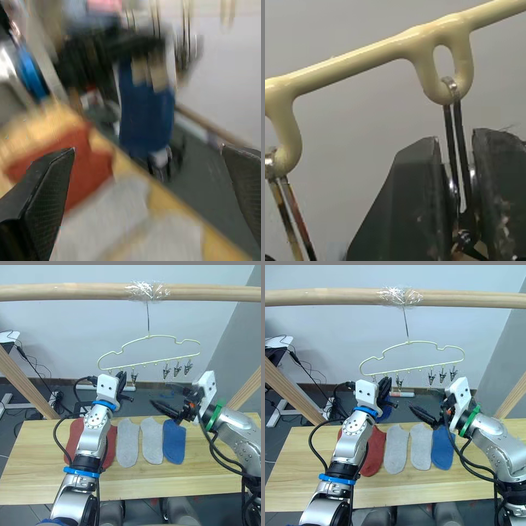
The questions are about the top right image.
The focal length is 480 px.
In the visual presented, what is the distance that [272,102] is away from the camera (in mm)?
111

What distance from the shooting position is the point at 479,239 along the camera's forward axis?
98mm

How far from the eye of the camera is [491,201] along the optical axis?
2.90 inches

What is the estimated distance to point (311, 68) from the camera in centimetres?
11.7

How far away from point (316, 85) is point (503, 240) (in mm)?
66

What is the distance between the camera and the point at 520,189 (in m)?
0.076

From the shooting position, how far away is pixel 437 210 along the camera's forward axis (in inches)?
3.00

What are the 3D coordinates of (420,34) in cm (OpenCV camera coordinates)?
(0.6, -2.3, 11.4)

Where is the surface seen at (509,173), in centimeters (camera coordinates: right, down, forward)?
(1.9, 0.7, 8.0)

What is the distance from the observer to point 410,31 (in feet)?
0.378

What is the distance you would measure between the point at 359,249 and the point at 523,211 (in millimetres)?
25

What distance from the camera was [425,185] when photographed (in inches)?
3.25

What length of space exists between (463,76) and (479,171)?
0.147 ft

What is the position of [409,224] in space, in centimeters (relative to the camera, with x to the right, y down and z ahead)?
(0.2, 1.4, 7.3)

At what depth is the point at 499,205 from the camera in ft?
0.237
